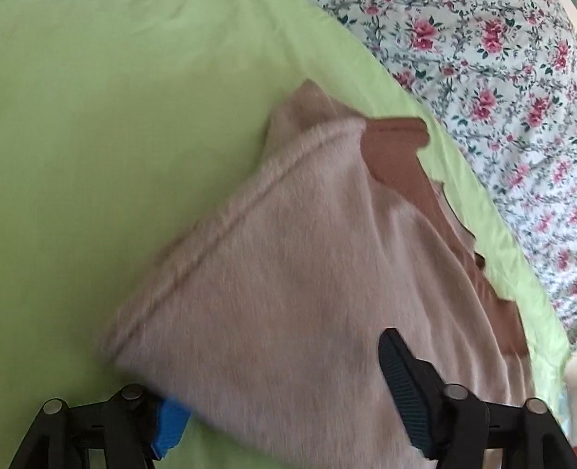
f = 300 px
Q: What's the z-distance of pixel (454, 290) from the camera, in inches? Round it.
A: 8 in
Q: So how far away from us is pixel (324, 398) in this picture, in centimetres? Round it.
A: 11 cm
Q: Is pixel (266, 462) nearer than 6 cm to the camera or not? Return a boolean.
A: false
